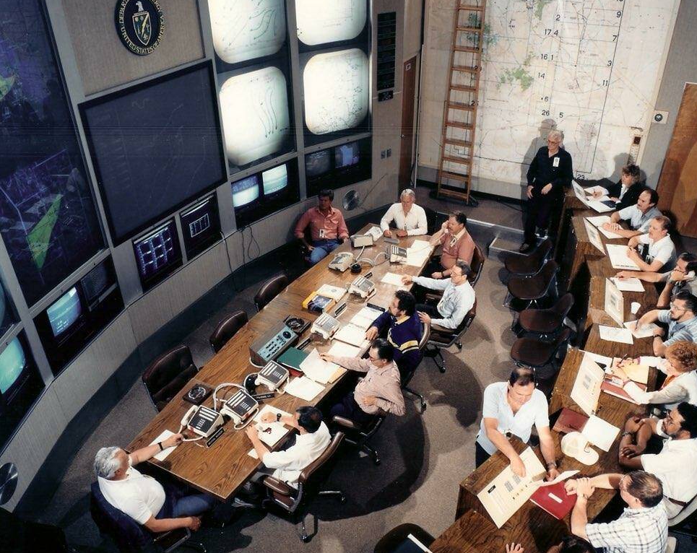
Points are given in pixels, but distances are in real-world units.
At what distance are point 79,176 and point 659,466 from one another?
4.83 m

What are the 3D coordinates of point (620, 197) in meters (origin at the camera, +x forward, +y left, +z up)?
(7.04, -3.34, 0.97)

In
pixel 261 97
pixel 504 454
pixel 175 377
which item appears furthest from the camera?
pixel 261 97

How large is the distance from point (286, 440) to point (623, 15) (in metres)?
6.47

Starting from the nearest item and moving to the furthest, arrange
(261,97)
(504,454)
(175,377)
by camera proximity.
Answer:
1. (504,454)
2. (175,377)
3. (261,97)

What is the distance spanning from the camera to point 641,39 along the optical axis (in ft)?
23.1

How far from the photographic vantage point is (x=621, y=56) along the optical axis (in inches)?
284

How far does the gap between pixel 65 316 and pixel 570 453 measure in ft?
13.4

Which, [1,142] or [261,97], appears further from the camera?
[261,97]

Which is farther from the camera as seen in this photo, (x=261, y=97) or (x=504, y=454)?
(x=261, y=97)

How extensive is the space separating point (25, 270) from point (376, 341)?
2734 millimetres

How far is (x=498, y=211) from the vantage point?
28.5ft

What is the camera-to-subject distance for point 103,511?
3.58 m

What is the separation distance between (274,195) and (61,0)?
11.0ft

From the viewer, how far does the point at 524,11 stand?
7.57 m

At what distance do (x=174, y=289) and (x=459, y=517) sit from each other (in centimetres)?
385

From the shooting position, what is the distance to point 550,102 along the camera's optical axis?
25.8 feet

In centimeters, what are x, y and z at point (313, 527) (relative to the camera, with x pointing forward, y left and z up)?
(444, 28, -195)

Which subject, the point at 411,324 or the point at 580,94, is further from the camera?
the point at 580,94

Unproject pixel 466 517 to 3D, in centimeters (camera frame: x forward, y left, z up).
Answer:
(346, -71, -146)

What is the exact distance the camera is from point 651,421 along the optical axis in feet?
13.0

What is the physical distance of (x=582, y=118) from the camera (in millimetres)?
7760

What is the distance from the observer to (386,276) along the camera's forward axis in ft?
19.3
